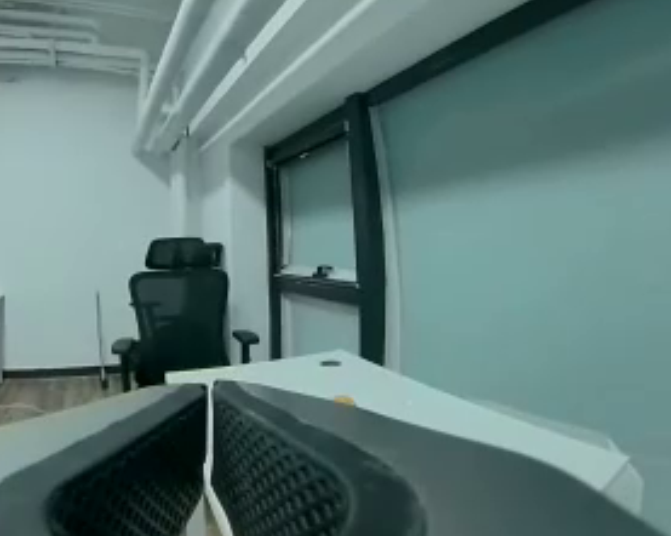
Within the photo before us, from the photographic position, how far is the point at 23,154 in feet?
7.233

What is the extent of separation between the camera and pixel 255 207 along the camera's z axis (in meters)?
2.352

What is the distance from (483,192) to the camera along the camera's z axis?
1.277 metres

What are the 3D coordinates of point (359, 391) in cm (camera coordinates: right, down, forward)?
(7.0, 31.8, 97.6)

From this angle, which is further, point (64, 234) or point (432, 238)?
point (64, 234)

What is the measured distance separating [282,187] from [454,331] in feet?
4.684

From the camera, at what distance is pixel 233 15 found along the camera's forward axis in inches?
45.96

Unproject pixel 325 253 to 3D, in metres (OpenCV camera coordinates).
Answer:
(-0.051, -0.078, 2.063)

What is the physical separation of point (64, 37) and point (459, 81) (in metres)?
2.888

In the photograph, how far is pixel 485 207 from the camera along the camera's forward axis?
1279 millimetres

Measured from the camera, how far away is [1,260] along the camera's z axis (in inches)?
84.94

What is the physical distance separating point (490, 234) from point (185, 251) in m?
1.463

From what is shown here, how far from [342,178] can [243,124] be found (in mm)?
723

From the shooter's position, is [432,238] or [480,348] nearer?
[480,348]

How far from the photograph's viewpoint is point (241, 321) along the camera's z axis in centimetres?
233.5

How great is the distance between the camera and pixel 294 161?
7.374ft

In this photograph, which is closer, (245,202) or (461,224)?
(461,224)

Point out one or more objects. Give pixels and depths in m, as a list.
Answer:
- table (463, 413): 0.850 m
